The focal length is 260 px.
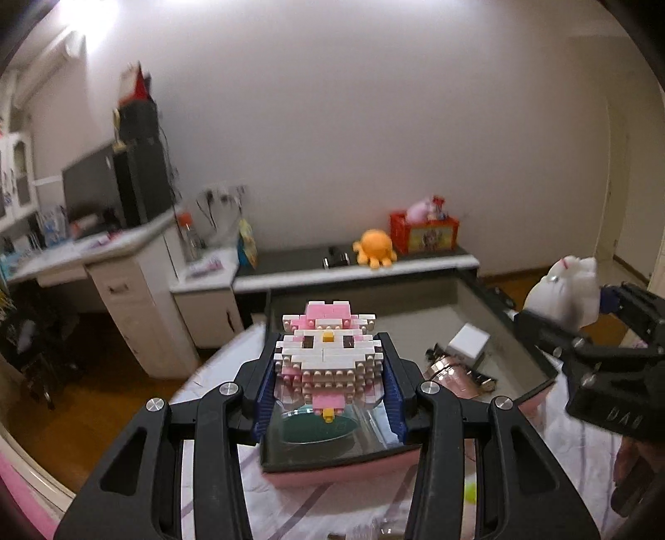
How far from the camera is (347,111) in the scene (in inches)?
41.86

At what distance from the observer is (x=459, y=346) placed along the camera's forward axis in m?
0.249

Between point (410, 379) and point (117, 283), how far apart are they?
1091 millimetres

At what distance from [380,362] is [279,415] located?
12.4cm

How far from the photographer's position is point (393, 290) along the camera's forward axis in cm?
34.6

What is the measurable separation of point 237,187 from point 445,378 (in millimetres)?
1238

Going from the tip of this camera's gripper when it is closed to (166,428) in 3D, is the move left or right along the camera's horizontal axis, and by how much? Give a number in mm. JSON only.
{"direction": "left", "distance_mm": 46}

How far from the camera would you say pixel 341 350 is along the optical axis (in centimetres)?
9.3

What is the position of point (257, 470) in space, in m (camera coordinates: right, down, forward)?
(-0.059, 0.169, 0.167)

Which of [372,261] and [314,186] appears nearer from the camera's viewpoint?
[372,261]

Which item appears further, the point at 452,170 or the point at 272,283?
the point at 452,170

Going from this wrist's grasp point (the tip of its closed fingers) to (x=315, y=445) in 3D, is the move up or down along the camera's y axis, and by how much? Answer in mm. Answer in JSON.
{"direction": "down", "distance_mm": 115}

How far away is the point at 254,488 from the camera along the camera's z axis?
0.151m

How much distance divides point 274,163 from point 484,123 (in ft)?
4.086

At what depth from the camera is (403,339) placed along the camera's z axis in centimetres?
30.3

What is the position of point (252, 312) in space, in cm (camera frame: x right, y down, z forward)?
(-32.5, 17.3, 109.9)

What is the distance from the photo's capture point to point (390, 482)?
153mm

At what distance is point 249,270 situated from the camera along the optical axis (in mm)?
1165

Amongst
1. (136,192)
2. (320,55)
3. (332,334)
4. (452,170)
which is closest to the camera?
(332,334)

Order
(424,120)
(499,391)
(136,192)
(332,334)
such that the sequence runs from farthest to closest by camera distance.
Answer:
(424,120), (136,192), (499,391), (332,334)

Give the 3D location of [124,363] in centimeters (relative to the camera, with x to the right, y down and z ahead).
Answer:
(-119.6, 53.5, 110.0)

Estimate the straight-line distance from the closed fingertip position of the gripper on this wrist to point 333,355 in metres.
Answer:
0.040

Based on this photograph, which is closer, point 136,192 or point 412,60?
point 136,192

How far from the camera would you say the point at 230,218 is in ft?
4.027

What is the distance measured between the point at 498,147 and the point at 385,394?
1737 millimetres

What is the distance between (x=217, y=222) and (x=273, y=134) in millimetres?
530

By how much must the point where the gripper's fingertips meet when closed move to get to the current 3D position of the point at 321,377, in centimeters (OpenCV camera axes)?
(-0.1, 0.3, -4.4)
